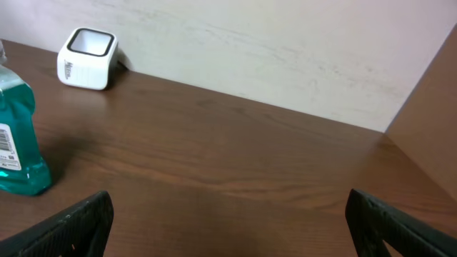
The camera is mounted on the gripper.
Input: fingers to the bottle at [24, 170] how far
(in cm)
Output: about 23.4 cm
